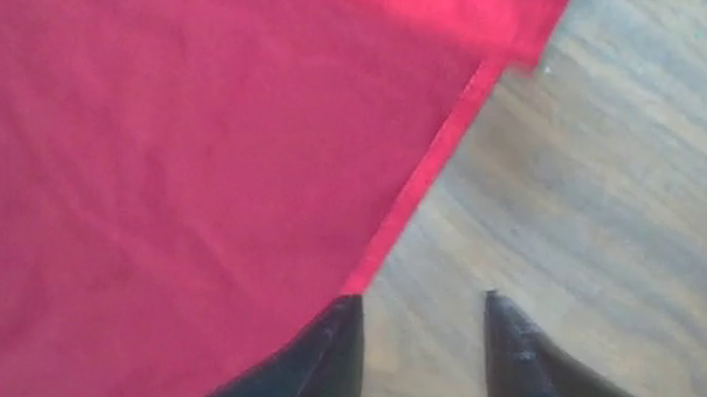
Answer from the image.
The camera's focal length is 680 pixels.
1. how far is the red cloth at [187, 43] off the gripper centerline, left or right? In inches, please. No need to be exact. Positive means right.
-4
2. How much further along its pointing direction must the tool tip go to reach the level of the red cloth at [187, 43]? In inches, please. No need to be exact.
5
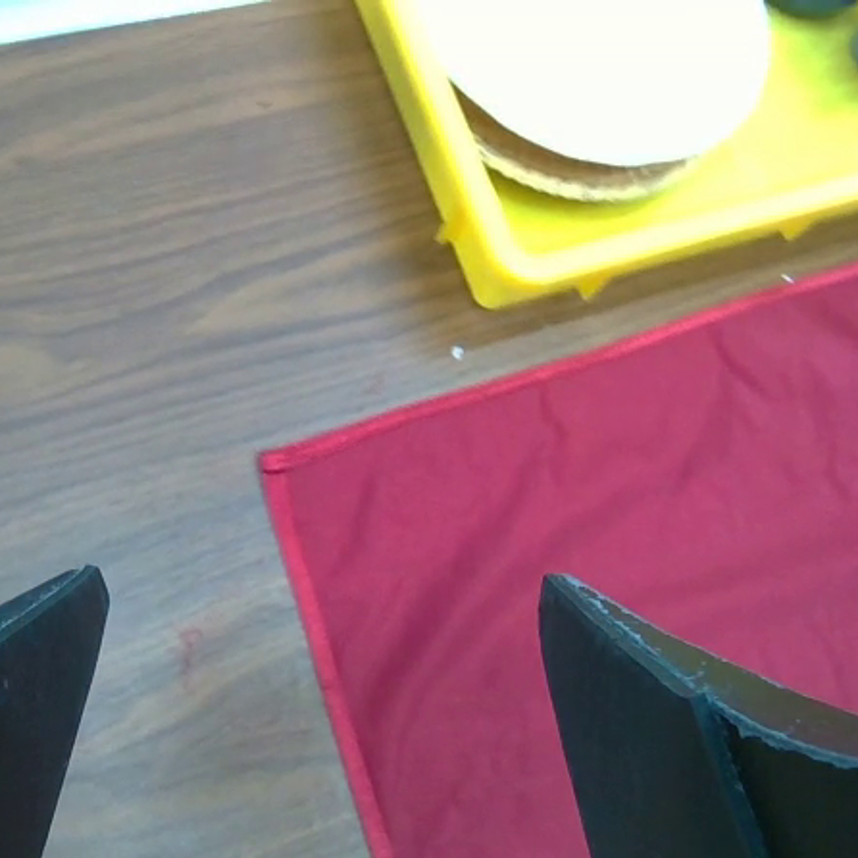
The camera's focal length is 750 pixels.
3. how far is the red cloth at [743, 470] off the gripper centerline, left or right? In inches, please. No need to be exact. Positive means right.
8
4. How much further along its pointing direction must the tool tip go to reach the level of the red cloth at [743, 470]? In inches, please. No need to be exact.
6
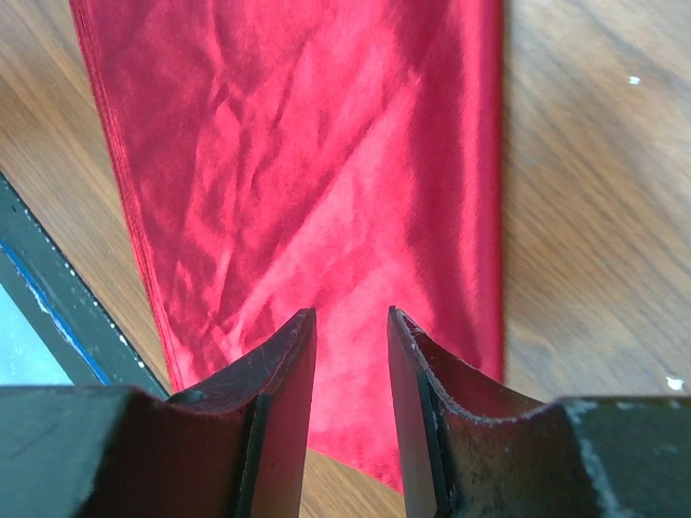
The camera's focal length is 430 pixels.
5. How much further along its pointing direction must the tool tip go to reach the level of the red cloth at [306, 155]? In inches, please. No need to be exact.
3
